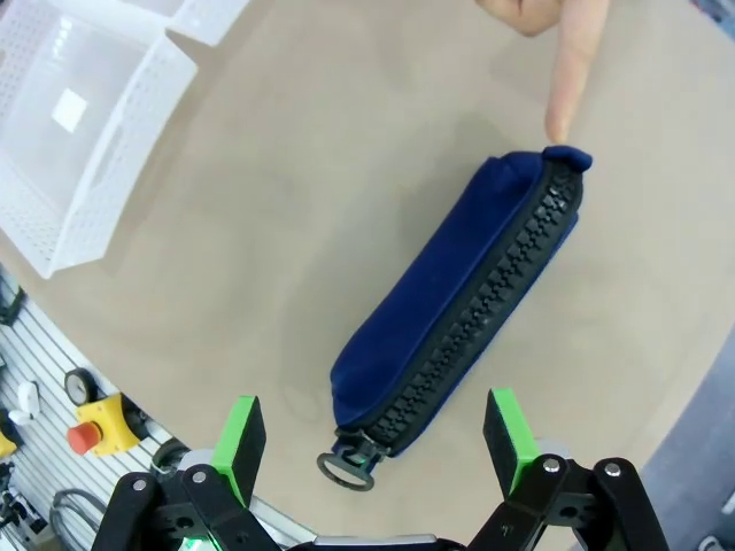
The distance between the lens and the pouch seen at [459, 303] is 7.9 inches.
As the crow flies, the pouch seen at [459, 303] to point [626, 56] is 10.0 inches.
Looking through the camera, point [148, 33] is about 10.3 inches away.
Point [38, 64] sits 13.0 inches from the camera.
The 3D distance between point [7, 251] and point [38, 64] comes to 8.9 inches.
The z-distance from the camera to point [626, 56] is 9.9 inches.
The real-world distance between point [426, 317] and point [148, 33] is approximately 12.0 inches.
